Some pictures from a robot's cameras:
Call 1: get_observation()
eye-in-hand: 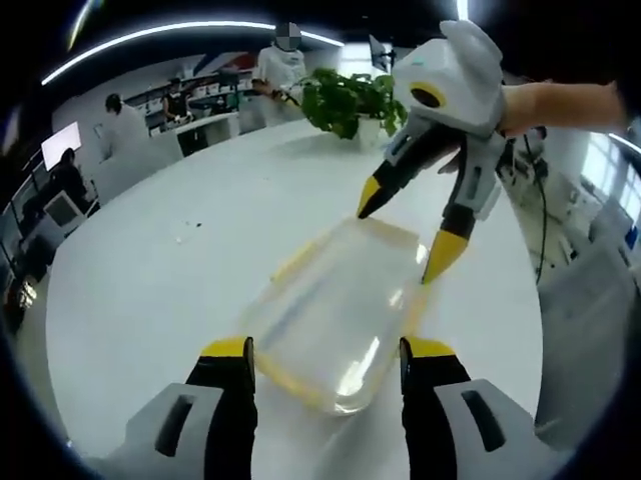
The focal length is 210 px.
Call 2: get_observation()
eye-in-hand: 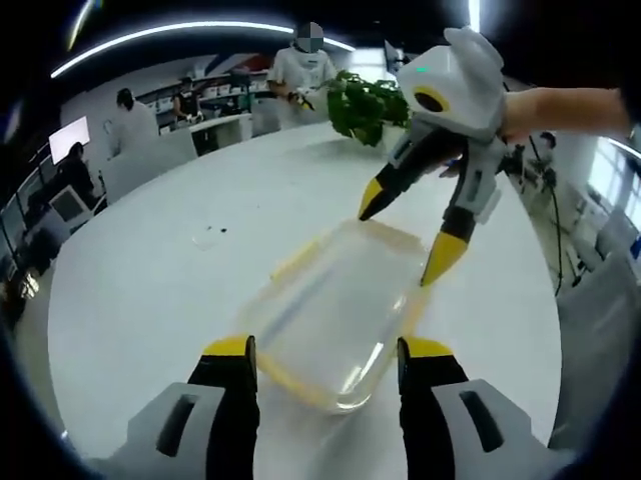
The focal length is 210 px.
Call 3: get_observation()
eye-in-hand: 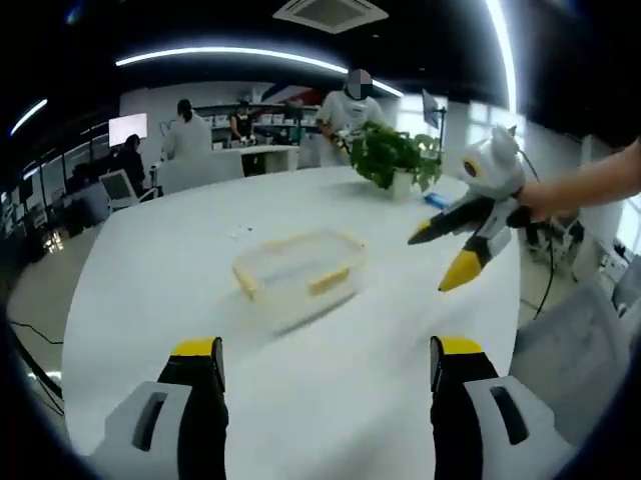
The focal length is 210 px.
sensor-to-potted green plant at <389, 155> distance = 67.6 cm
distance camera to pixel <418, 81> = 375.5 cm
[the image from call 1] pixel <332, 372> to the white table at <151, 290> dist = 26.8 cm
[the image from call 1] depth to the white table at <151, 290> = 22.0 cm
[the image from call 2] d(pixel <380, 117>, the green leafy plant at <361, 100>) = 7.6 cm
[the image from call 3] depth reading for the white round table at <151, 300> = 25.1 cm
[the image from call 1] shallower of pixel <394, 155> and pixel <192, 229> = Pixel <394, 155>
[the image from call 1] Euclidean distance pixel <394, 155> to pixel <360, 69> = 568.5 cm
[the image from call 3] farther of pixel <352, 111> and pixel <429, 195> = Pixel <352, 111>
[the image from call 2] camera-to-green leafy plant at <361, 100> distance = 51.7 cm
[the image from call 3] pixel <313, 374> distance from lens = 20.0 cm
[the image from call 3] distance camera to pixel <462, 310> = 28.8 cm
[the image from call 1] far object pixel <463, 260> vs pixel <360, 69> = Pixel <360, 69>
